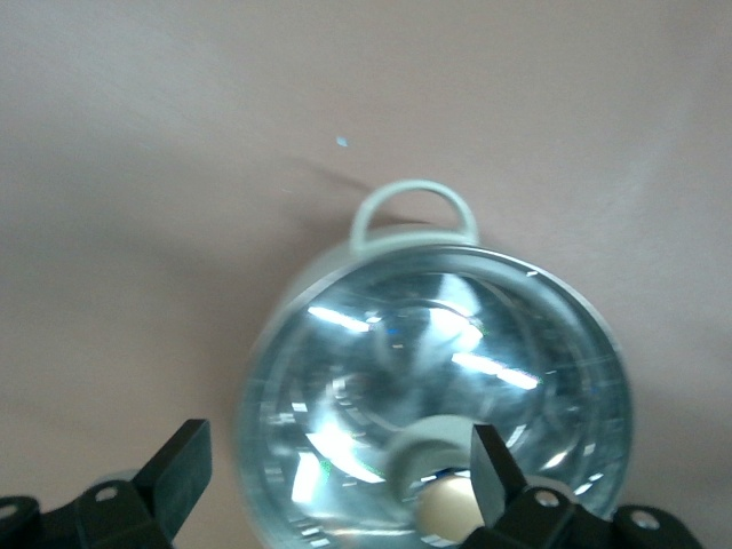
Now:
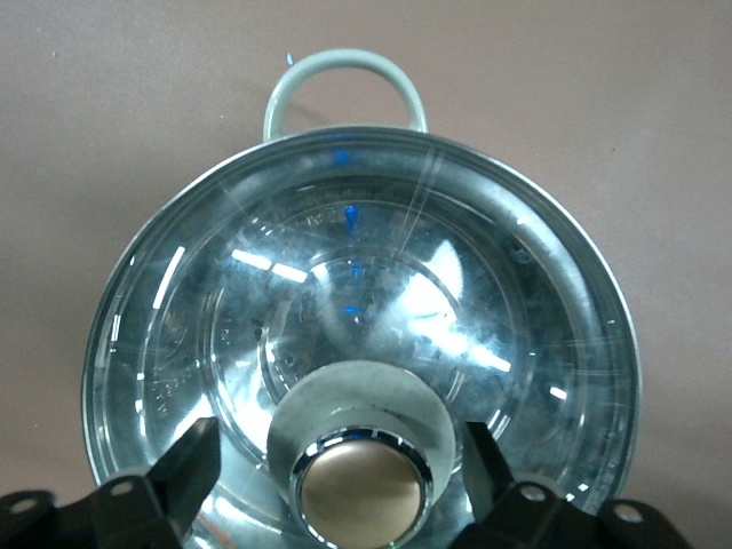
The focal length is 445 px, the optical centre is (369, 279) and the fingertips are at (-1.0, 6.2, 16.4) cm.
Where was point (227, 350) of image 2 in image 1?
[311, 390]
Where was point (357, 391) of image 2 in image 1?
[445, 442]
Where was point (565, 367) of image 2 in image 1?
[575, 381]
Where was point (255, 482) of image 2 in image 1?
[354, 498]
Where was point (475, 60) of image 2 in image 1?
[496, 137]
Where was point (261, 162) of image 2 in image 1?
[353, 270]
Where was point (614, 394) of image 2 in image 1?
[614, 401]
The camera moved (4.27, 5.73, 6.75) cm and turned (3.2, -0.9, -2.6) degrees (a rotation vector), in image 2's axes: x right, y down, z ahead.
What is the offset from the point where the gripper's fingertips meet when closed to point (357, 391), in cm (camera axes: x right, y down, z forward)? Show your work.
Same point in image 1: (445, 442)
Lens distortion: small
With the camera's turn undone = (445, 442) rotated by (-3.2, 0.9, 2.6) degrees = (446, 475)
Disparity in x = 446 − 357 = 89 px
Pixels from centre = 446 − 369 = 77 px
Depth = (focal length × move right − pixels from centre × move ahead) ÷ disparity = (445 × 4.27 − 77 × 6.75) ÷ 89 = (1900.15 − 519.75) ÷ 89 = 1380.4 ÷ 89 = 15.5 cm
Right of the camera = (x − centre x) × depth ÷ focal length = (357 − 369) × 15.5 ÷ 445 = -0.4 cm
Down from the camera = (y − centre y) × depth ÷ focal length = (391 − 279) × 15.5 ÷ 445 = 3.9 cm
From the fingertips = (right, down, depth) − fingertips = (-0.4, 3.9, 15.5) − (-1.0, 6.2, 16.4) = (0.6, -2.3, -0.9) cm
Between the fingers? no
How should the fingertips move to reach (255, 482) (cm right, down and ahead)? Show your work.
Same point in image 1: (354, 498)
Lens distortion: small
With the camera's turn undone = (354, 498) rotated by (-3.2, 0.9, 2.6) degrees = (350, 529)
Disparity in x = 350 − 255 = 95 px
Pixels from centre = 350 − 369 = -19 px
Depth = (focal length × move right − pixels from centre × move ahead) ÷ disparity = (445 × 4.27 − (-19) × 6.75) ÷ 95 = (1900.15 − (-128.25)) ÷ 95 = 2028.4 ÷ 95 = 21.4 cm
Right of the camera = (x − centre x) × depth ÷ focal length = (255 − 369) × 21.4 ÷ 445 = -5.5 cm
Down from the camera = (y − centre y) × depth ÷ focal length = (482 − 279) × 21.4 ÷ 445 = 9.8 cm
From the fingertips = (right, down, depth) − fingertips = (-5.5, 9.8, 21.4) − (-1.0, 6.2, 16.4) = (-4.5, 3.6, 5.0) cm
Between the fingers? no
